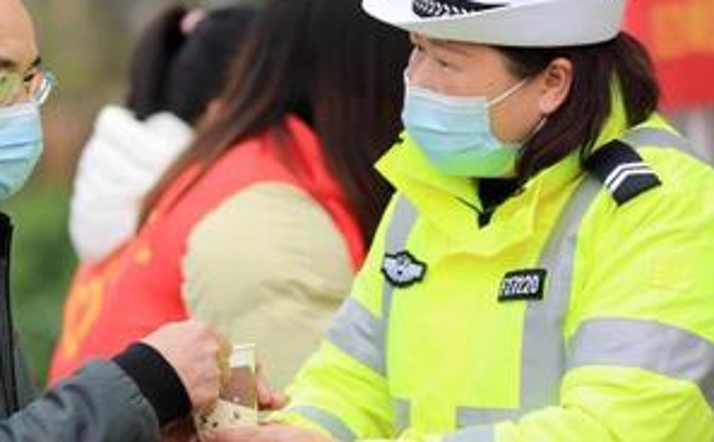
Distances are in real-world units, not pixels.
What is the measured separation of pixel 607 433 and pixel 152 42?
5021 mm

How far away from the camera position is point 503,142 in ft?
20.9

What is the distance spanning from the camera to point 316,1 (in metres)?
8.41

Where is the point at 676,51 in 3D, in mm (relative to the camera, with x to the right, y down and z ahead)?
(815, -432, 11661)

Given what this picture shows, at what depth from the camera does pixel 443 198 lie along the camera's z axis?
656 cm

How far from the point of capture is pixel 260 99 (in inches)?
334

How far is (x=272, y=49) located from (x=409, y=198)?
6.10 ft

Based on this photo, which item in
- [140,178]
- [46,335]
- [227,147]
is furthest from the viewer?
[46,335]

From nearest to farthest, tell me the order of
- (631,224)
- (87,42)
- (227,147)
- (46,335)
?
1. (631,224)
2. (227,147)
3. (46,335)
4. (87,42)

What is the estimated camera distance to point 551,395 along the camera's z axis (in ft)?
20.3

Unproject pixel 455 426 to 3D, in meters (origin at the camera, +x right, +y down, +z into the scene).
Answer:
(0.14, 0.29, 6.37)

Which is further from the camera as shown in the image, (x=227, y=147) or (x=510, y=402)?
(x=227, y=147)

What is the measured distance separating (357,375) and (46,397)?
0.89m

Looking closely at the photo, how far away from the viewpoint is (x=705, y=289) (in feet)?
19.7

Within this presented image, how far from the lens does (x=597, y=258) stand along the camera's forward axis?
6.17 meters

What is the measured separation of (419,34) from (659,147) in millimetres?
398

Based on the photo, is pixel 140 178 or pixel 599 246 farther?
pixel 140 178

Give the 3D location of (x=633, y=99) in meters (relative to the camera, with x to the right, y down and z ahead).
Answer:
(0.39, -0.17, 6.47)

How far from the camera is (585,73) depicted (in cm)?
639

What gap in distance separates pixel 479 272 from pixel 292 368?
5.36 feet

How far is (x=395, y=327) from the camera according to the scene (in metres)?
6.59

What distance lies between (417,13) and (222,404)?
0.62 metres
